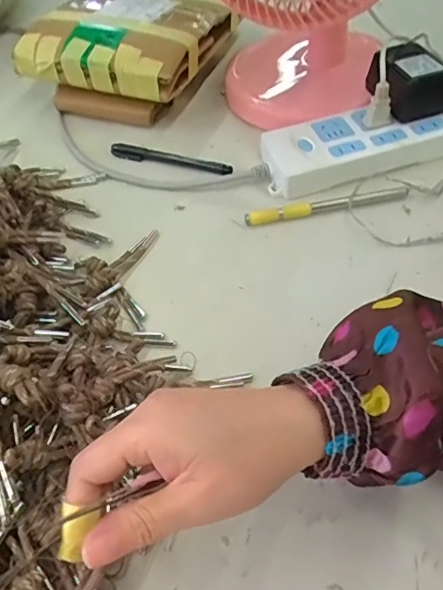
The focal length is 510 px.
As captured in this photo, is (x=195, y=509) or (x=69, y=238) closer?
(x=195, y=509)

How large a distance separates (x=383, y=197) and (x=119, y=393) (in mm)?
292

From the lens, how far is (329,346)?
0.288 m

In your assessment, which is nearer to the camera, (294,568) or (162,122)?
(294,568)

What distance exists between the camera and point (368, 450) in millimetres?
246

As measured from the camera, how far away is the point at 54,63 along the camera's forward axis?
1.840 ft

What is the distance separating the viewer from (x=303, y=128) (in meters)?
0.508

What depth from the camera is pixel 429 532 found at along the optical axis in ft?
0.959

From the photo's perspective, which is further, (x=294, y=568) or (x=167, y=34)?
(x=167, y=34)

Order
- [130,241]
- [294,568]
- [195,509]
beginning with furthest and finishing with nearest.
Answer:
[130,241] → [294,568] → [195,509]

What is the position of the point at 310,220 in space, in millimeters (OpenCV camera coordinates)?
(80, -67, 461)

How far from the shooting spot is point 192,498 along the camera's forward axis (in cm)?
22.1

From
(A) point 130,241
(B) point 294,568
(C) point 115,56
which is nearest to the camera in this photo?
(B) point 294,568

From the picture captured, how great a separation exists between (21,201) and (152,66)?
0.622 feet

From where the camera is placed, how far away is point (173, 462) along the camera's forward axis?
22.7 centimetres

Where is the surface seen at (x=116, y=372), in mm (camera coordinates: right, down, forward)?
(-71, 52, 344)

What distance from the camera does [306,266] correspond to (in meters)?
0.437

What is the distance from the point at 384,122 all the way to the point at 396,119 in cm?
1.3

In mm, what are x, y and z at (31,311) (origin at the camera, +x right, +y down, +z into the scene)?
(-144, 13, 391)

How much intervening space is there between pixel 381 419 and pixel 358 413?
12 millimetres

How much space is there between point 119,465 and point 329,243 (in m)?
0.286

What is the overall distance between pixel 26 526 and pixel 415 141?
17.58 inches

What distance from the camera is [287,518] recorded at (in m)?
0.308
